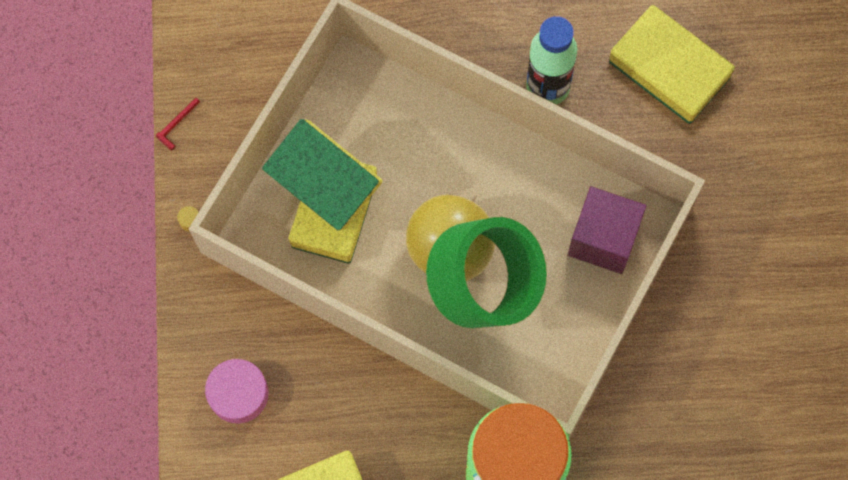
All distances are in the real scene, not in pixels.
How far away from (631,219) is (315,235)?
0.939 feet

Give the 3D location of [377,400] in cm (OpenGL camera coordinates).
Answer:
(-4.2, -14.5, -146.9)

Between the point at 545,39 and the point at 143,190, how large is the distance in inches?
46.74

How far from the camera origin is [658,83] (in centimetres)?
152.8

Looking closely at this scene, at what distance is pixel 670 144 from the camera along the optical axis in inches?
60.53

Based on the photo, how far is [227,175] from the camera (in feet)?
4.773

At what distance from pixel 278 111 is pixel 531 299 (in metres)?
0.299

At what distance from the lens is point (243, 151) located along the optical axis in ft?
4.794

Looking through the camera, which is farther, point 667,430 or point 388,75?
point 388,75

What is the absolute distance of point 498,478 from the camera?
1.299 metres

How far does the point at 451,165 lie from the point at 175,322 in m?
0.295

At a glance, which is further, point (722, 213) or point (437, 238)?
point (722, 213)

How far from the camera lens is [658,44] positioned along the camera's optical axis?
1.539 m

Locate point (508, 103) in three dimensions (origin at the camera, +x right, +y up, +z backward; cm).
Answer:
(7.8, 12.6, -150.8)

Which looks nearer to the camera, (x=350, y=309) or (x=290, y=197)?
(x=350, y=309)

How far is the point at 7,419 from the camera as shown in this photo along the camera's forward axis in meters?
2.390

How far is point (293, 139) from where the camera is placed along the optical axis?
4.744 ft
